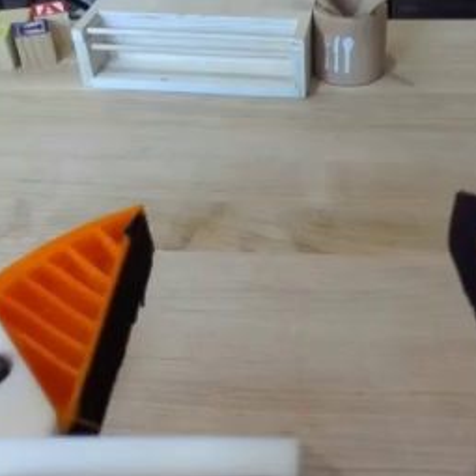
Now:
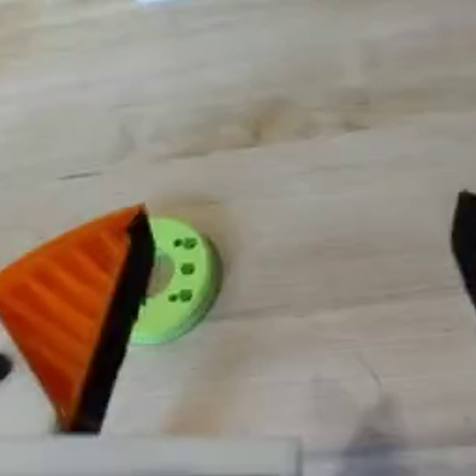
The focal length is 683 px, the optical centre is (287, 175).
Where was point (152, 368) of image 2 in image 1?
out of view
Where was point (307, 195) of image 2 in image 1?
[235, 317]
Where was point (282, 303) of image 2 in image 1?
hidden
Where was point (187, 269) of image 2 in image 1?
hidden
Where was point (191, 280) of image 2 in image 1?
hidden
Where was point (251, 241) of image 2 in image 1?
[146, 363]
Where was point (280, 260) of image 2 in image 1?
[182, 394]
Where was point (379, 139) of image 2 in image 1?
[339, 267]
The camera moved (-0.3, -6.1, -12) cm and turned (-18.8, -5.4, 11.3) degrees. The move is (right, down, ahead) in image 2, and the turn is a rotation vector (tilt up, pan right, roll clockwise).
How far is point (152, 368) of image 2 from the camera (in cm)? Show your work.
In image 1: out of view, so can't triangulate
Depth ≈ 45.9 cm
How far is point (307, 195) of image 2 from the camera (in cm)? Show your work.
In image 1: (235, 317)
Lens distortion: small
With the camera's turn undone = (235, 317) rotated by (18.8, 5.4, -11.3) degrees = (306, 93)
Disparity in y = 93 − 195 = -102 px
Pixels from centre = 93 − 175 = -82 px
Depth = (focal length × move down − pixels from centre × move ahead) / disparity = (683 × (-6.1) − (-82) × (-12)) / (-102) = (-4166.3 − 984) / (-102) = -5150.3 / (-102) = 50.5 cm
